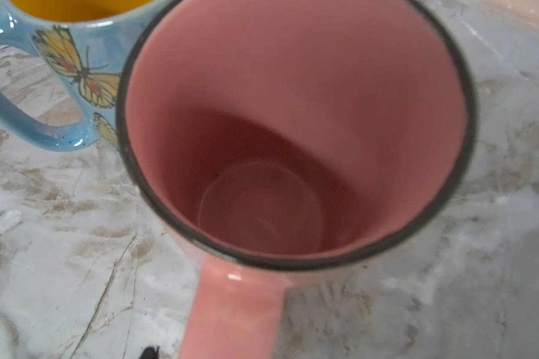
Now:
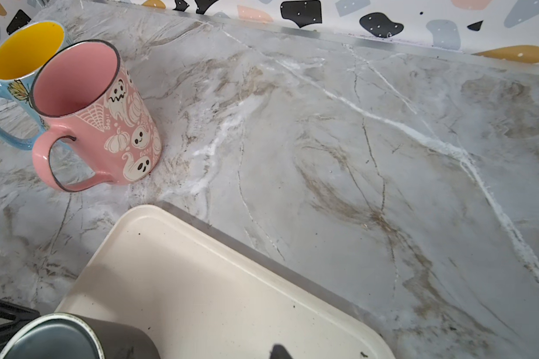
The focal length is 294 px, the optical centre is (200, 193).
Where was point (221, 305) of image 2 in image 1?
out of view
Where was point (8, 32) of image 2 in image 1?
out of view
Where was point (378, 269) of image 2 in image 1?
out of view
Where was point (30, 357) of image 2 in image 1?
out of view
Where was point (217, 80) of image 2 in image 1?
hidden
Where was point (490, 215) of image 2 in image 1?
out of view
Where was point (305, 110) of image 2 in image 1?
out of view
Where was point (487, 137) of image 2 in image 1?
out of view
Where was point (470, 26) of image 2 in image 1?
out of view
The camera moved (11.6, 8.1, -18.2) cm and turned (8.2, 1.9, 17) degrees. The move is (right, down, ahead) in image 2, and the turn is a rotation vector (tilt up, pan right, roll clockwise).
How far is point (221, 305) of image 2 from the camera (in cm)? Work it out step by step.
Same point in image 1: out of view, so can't triangulate
Depth ≈ 26.0 cm
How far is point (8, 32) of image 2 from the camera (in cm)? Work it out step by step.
Same point in image 1: out of view, so can't triangulate
Depth ≈ 59.8 cm
